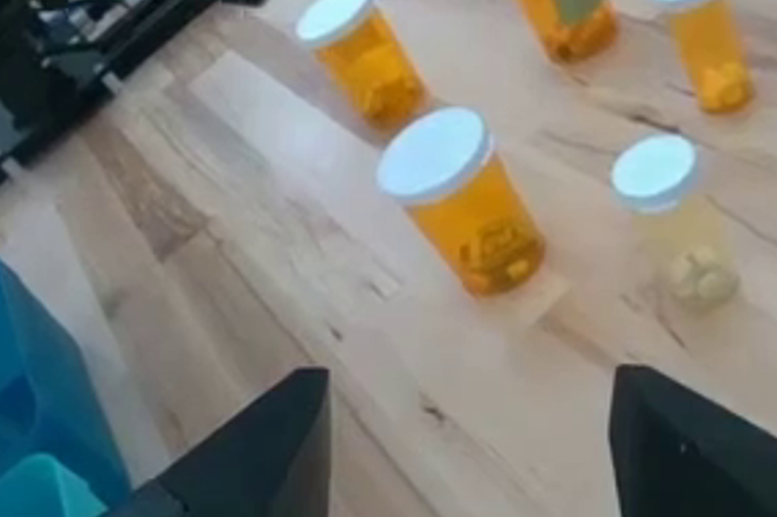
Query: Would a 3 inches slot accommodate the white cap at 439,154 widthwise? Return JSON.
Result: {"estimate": true}
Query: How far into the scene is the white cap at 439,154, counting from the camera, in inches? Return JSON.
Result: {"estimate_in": 13.2}
